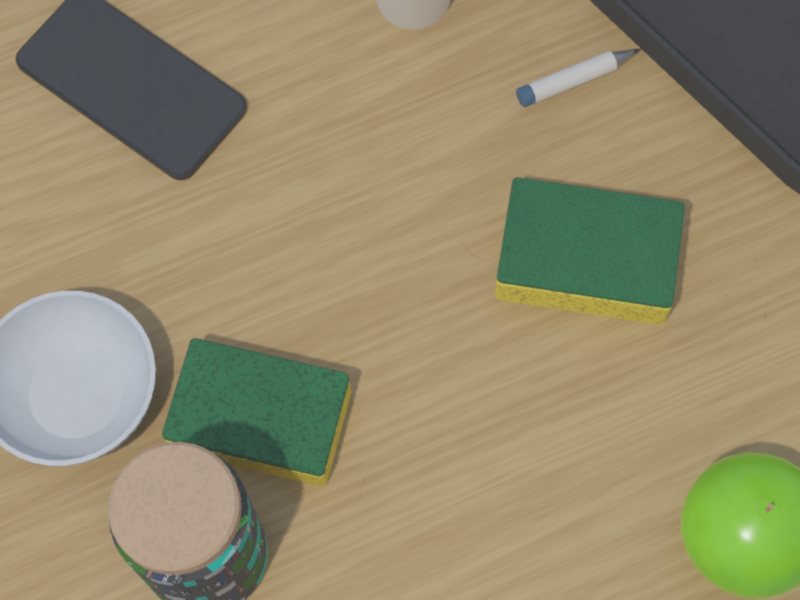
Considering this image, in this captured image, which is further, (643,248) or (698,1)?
(698,1)

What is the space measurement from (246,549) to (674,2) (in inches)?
18.81

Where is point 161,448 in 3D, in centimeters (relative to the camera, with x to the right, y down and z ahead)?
(-12.6, 7.8, 85.9)

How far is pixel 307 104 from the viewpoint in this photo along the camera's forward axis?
1.077 m

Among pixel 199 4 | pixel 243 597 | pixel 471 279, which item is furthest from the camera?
pixel 199 4

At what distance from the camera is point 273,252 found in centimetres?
104.2

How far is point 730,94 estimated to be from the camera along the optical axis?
1.071 m

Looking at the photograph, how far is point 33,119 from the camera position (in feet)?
3.533

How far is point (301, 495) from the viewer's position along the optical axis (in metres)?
0.987

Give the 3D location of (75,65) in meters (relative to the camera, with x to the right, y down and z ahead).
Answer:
(-0.215, -0.155, 1.081)

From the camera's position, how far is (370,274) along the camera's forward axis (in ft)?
3.396

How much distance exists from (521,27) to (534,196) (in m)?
0.145

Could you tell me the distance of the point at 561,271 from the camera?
0.994 meters

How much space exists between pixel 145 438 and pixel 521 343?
24.0 centimetres

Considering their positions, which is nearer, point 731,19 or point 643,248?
point 643,248

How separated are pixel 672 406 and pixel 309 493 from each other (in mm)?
229

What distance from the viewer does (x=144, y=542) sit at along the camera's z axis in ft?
2.763
